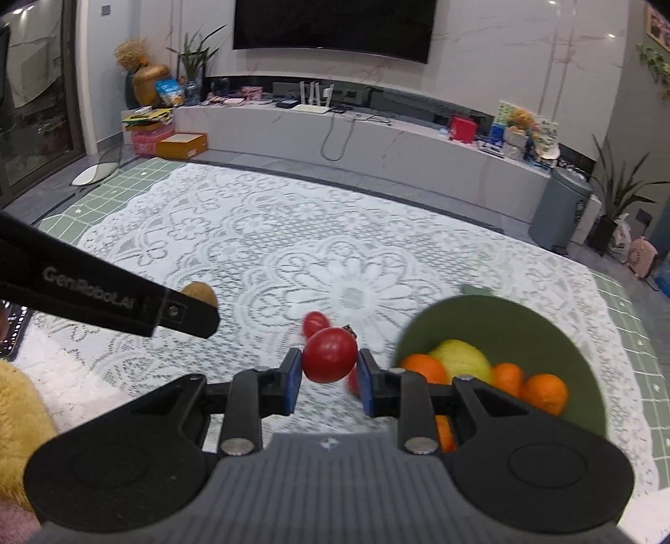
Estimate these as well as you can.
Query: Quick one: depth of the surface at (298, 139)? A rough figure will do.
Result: ~66 inches.
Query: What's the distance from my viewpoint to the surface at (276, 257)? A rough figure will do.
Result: ~16 inches.
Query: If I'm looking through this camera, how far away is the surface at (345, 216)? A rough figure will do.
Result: ~20 inches.
